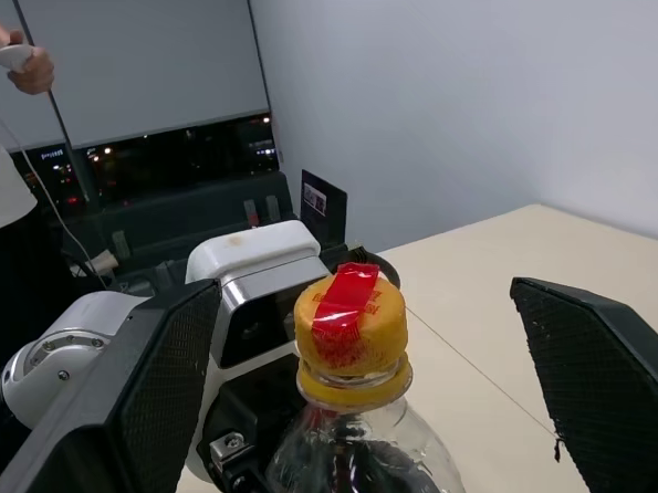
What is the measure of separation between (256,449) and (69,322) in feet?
0.45

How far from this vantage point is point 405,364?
0.10 metres

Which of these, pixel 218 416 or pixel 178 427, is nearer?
pixel 178 427

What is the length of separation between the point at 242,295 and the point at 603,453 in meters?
0.09

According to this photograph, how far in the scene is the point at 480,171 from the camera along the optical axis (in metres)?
0.98

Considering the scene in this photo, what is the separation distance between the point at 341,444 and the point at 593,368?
5.9cm

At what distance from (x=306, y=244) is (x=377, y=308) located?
0.195ft

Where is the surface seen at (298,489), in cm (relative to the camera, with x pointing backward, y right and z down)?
(-11.2, -0.8, 6.2)

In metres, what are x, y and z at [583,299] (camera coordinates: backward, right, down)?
(-0.080, 0.046, 0.010)

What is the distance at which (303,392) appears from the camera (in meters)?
0.10

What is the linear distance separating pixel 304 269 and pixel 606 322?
0.09m

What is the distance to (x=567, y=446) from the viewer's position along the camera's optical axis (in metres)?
0.08

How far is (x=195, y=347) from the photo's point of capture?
8.4cm

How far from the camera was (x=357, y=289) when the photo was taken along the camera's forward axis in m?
0.10

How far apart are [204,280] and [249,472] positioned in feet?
0.26

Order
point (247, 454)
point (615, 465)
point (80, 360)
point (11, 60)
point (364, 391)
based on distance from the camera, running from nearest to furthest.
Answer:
point (615, 465)
point (364, 391)
point (247, 454)
point (80, 360)
point (11, 60)

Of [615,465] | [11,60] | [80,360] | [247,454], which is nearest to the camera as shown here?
[615,465]

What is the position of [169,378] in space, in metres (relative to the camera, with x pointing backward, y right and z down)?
(-0.071, -0.026, 0.022)

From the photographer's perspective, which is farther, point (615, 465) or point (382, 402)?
point (382, 402)

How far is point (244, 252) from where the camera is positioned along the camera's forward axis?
0.450 ft

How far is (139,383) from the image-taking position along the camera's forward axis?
6.2 centimetres

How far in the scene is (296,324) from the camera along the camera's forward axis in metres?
0.10

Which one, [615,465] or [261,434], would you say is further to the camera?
[261,434]
